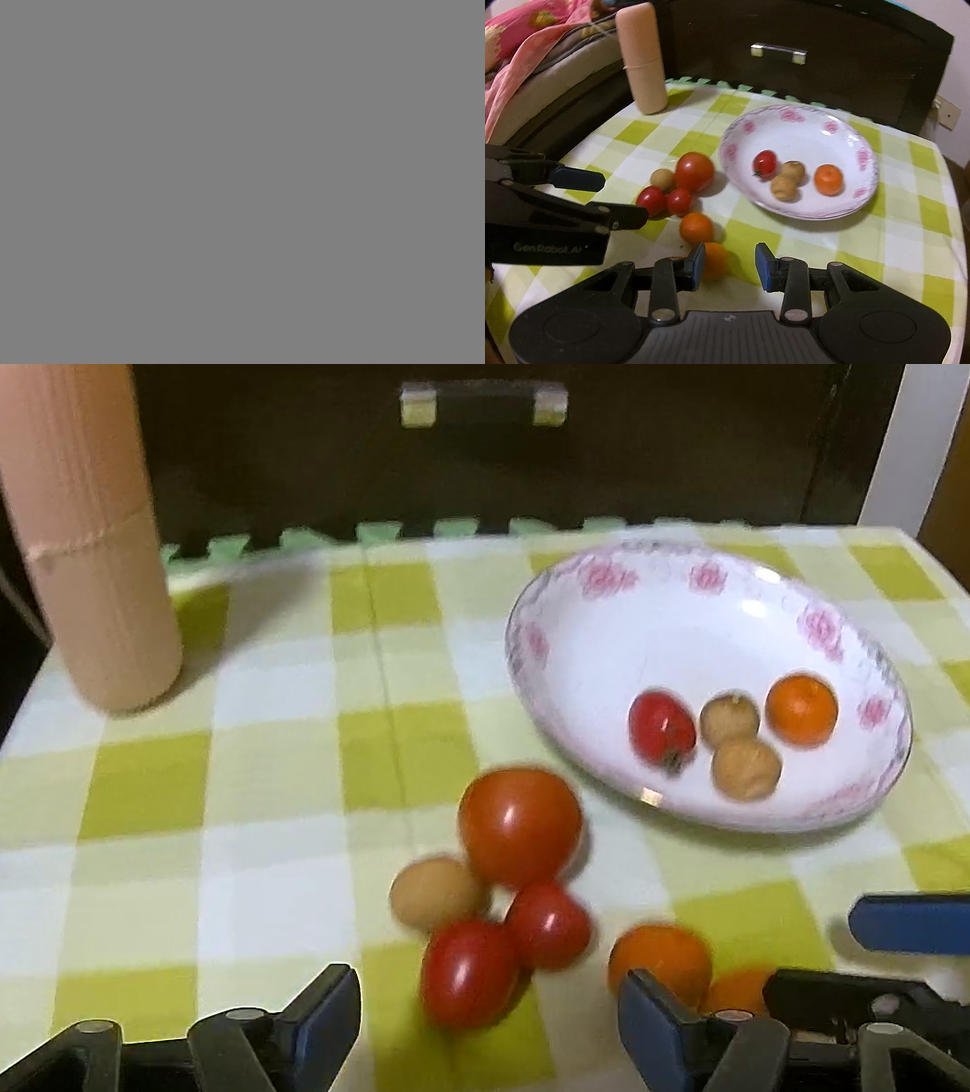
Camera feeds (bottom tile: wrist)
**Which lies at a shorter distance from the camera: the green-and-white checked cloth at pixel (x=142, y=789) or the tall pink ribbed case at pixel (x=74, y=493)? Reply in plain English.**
Measured from the camera, the closer of the green-and-white checked cloth at pixel (x=142, y=789) and the tall pink ribbed case at pixel (x=74, y=493) is the tall pink ribbed case.

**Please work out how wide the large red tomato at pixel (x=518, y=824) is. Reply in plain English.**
A grasp on the large red tomato at pixel (x=518, y=824) requires a jaw opening of about 4.2 cm.

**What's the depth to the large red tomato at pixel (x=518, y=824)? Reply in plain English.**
The depth at the large red tomato at pixel (x=518, y=824) is 22.3 cm.

